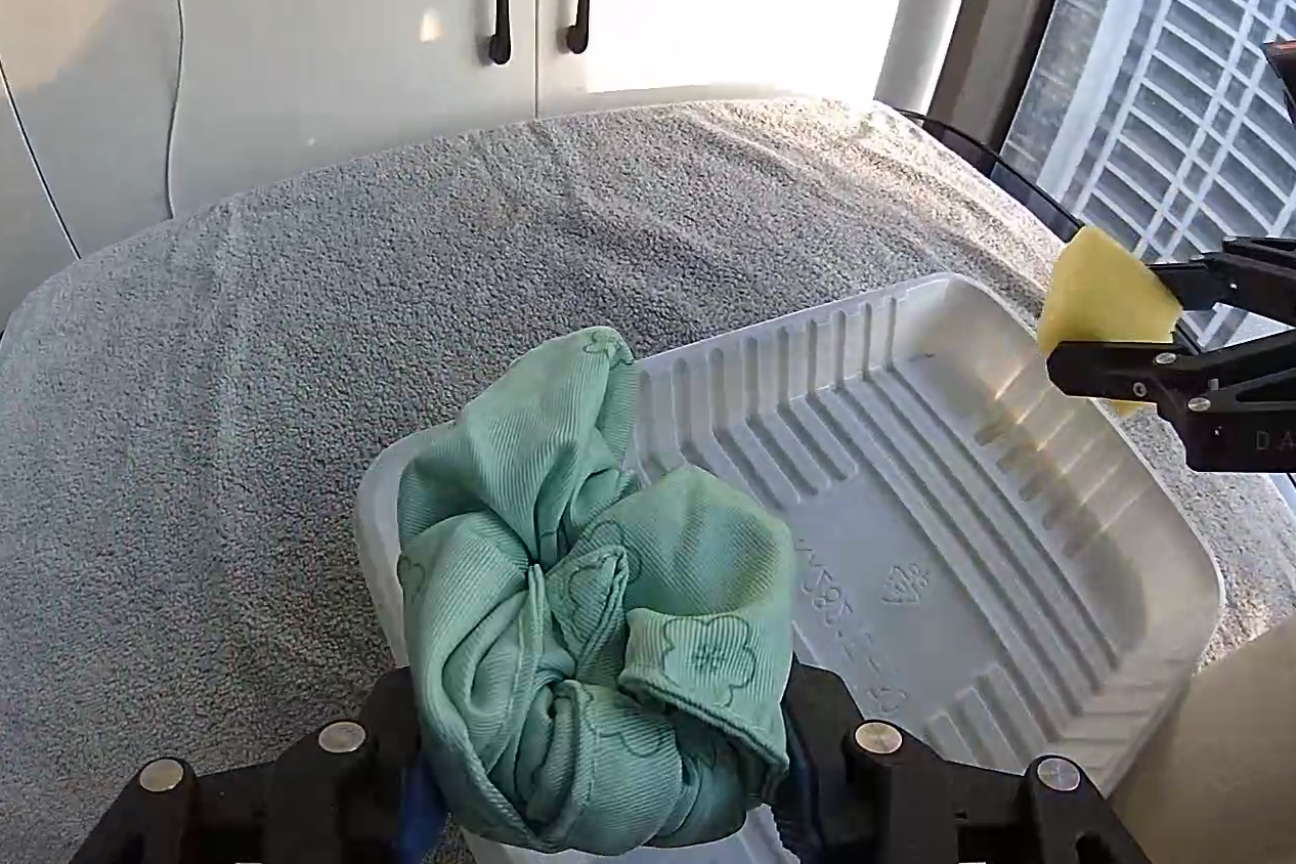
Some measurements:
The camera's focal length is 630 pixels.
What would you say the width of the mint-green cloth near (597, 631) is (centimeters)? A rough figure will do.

About 6 centimeters.

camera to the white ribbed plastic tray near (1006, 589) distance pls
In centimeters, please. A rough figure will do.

About 19 centimeters.

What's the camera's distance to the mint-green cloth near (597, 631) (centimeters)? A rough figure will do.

Approximately 9 centimeters.

